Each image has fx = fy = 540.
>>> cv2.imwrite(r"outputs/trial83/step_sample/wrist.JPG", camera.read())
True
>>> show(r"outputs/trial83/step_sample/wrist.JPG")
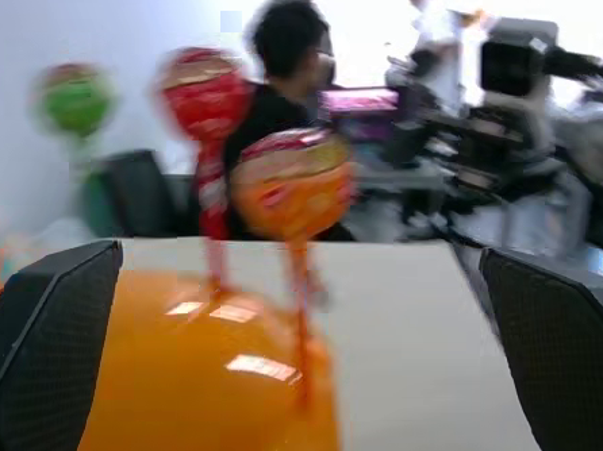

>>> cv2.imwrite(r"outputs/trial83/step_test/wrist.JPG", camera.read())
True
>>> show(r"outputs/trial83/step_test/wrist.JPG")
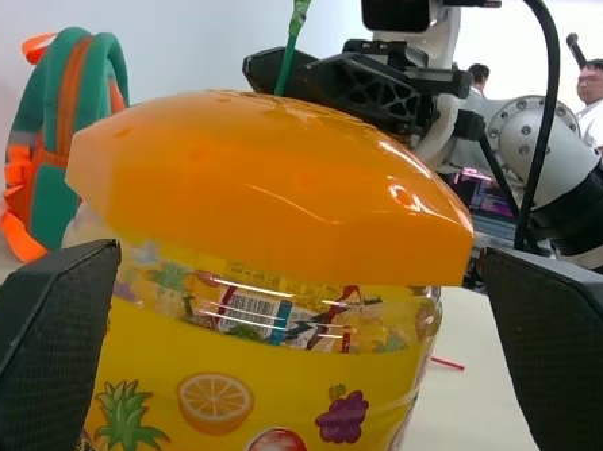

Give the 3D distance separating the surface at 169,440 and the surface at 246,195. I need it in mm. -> 65 mm
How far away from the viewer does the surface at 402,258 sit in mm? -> 133 mm
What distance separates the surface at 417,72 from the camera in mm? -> 263 mm
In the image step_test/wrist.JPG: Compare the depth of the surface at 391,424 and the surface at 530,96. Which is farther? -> the surface at 530,96
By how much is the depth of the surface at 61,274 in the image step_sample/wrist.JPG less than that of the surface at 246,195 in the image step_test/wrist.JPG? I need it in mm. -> 51 mm
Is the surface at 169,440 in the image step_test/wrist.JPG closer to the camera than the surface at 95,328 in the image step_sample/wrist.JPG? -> no
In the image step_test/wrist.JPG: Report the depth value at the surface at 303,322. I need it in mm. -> 130 mm
